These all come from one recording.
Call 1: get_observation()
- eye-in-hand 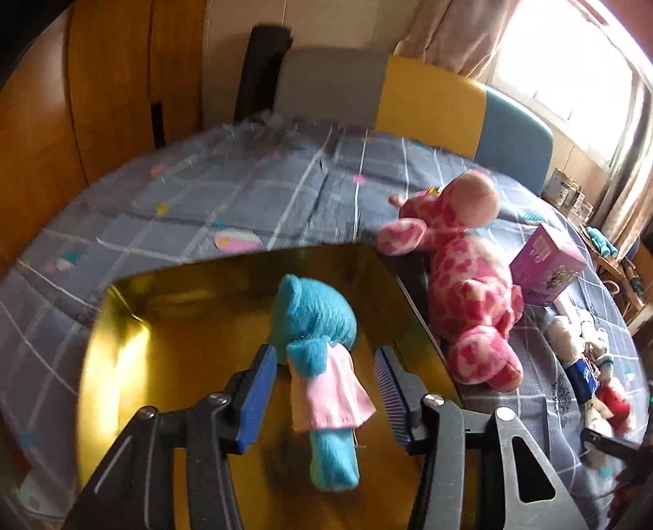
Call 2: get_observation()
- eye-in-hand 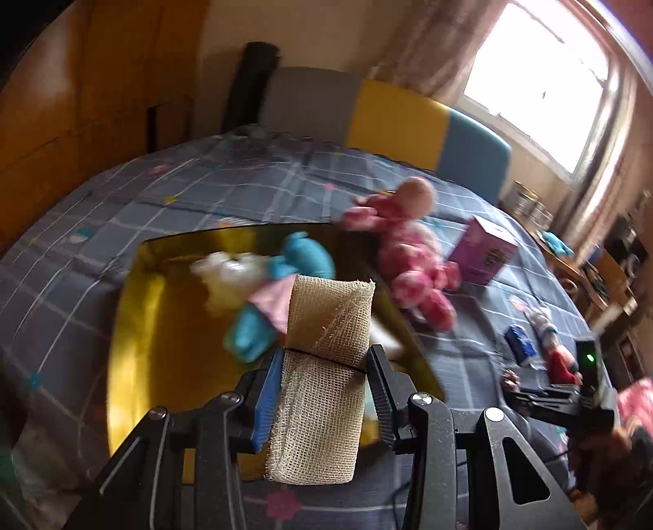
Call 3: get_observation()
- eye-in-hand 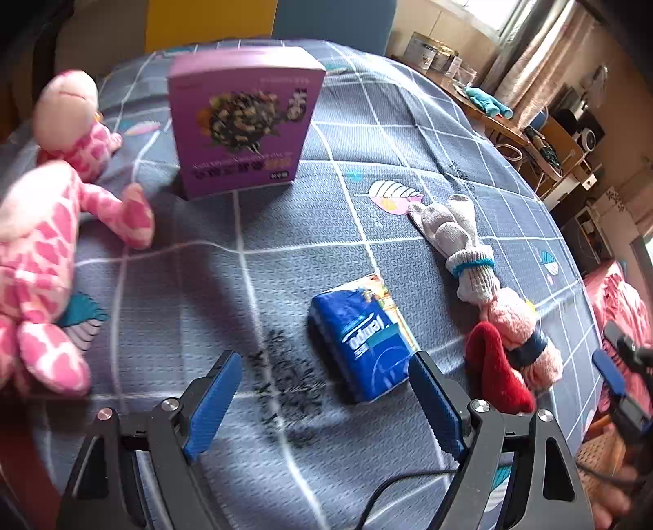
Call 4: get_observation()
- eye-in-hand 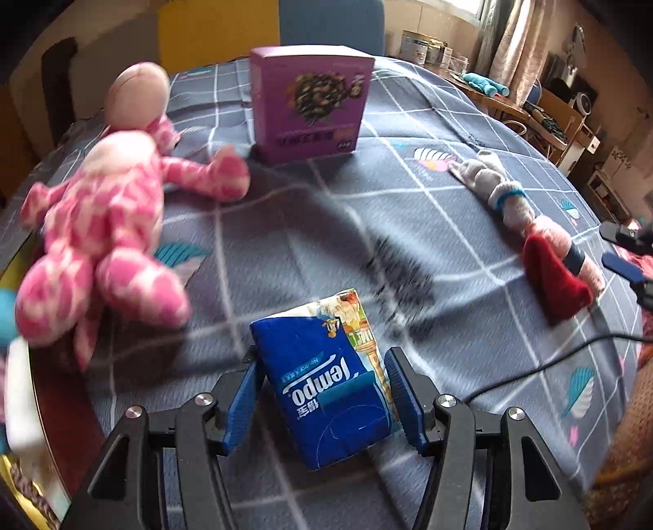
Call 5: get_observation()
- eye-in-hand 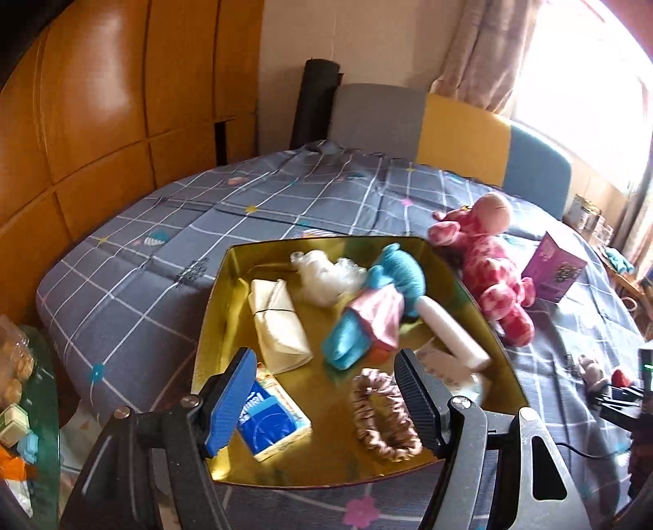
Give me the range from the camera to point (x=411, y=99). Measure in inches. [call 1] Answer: 25.2 inches
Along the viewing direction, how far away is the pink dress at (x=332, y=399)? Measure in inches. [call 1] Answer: 5.2 inches
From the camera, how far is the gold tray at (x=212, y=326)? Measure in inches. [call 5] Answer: 9.1 inches
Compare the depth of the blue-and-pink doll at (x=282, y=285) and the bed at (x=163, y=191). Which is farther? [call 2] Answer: The bed
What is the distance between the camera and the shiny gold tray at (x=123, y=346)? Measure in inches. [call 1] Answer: 7.4 inches
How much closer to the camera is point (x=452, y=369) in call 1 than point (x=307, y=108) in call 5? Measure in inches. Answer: 30.3 inches
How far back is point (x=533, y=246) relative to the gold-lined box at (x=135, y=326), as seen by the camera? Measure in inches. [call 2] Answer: 19.2 inches
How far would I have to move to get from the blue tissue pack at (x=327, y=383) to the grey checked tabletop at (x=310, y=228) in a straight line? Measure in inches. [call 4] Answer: 4.7 inches
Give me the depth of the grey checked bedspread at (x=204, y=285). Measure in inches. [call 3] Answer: 6.0 inches
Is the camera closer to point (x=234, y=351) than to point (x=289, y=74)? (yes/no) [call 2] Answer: Yes
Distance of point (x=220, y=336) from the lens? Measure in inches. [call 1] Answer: 8.5 inches
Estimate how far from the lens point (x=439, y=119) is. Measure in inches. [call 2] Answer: 30.7 inches
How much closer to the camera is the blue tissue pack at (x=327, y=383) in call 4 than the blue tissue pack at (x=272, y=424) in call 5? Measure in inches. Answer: 2.8 inches
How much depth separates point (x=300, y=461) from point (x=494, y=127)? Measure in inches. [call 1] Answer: 18.2 inches
